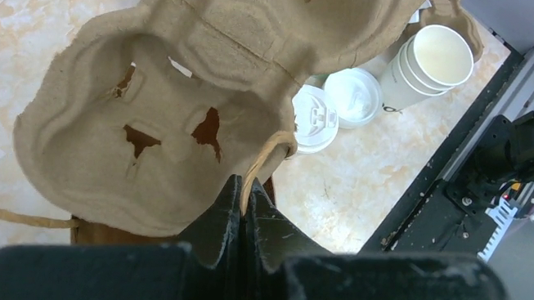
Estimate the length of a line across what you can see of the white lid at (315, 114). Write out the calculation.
Real span ~ 8.0 cm
Edge pixels: (313, 87), (318, 150)
Apparent span = sqrt((318 - 313)**2 + (150 - 87)**2) = 63 px
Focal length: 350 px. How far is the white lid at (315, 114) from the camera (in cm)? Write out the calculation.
Distance from the camera = focal length * real span / apparent span = 350 * 8.0 / 63 = 44.4 cm
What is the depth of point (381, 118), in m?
0.584
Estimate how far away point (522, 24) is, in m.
0.701
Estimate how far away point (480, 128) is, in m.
0.609
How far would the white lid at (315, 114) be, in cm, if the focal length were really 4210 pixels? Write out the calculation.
Distance from the camera = focal length * real span / apparent span = 4210 * 8.0 / 63 = 534.6 cm
